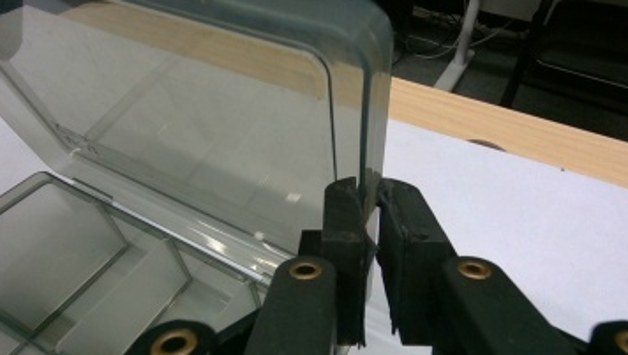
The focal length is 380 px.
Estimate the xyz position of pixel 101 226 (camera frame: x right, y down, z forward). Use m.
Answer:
(-0.115, 0.027, 0.214)

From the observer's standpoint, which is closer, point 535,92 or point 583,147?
point 583,147

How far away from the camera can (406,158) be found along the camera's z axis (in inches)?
11.21

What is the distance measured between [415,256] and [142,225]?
0.17 meters

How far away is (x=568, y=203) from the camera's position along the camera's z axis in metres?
0.25

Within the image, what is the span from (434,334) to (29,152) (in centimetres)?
32.8

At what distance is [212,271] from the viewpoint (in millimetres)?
196

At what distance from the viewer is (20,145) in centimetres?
30.3

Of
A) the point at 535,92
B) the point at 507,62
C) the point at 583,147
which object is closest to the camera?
the point at 583,147

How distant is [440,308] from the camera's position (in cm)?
7.0

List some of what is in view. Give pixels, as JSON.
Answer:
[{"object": "lid", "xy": [228, 117]}]

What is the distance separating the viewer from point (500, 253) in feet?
0.73

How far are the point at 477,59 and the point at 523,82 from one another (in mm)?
745

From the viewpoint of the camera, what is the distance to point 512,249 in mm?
224

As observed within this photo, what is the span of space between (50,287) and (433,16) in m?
1.98

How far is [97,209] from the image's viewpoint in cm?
20.8

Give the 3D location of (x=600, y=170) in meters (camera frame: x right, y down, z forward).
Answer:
(0.239, -0.006, 0.304)

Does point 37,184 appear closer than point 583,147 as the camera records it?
Yes
